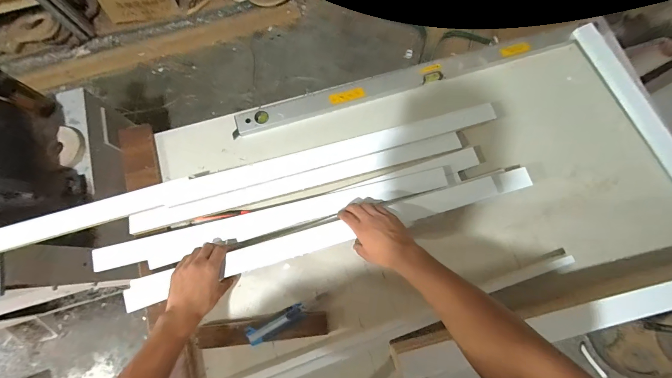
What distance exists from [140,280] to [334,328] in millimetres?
401

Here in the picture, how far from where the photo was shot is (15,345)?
1265 mm

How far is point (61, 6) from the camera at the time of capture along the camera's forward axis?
149.9 cm

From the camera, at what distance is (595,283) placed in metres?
0.684

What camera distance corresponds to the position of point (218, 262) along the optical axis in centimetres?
56.0

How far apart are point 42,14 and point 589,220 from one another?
2.438m

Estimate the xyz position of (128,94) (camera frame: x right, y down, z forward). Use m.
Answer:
(-1.133, -0.519, 1.644)

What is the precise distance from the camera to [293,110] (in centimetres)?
71.9

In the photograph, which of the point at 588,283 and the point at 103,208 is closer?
the point at 103,208

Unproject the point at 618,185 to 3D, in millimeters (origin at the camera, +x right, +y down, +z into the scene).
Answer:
(664, -8, 708)

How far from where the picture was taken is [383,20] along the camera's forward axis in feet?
4.982

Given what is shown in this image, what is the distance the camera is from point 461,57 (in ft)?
2.422

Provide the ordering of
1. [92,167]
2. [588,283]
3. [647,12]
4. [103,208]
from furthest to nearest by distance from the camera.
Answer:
1. [647,12]
2. [92,167]
3. [588,283]
4. [103,208]

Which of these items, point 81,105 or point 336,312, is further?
point 81,105

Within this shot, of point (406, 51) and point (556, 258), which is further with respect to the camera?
point (406, 51)

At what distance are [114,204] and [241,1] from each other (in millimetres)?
1536

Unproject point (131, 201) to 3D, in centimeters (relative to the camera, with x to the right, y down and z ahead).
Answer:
(-41.6, 2.6, 61.1)

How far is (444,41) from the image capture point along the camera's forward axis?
1.610 meters

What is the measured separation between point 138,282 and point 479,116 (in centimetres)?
82.4

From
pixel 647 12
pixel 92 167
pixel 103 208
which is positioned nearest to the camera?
pixel 103 208

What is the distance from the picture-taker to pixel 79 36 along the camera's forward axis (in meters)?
1.631

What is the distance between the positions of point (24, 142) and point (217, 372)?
85.7 cm

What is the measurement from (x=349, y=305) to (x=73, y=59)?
202.2 cm
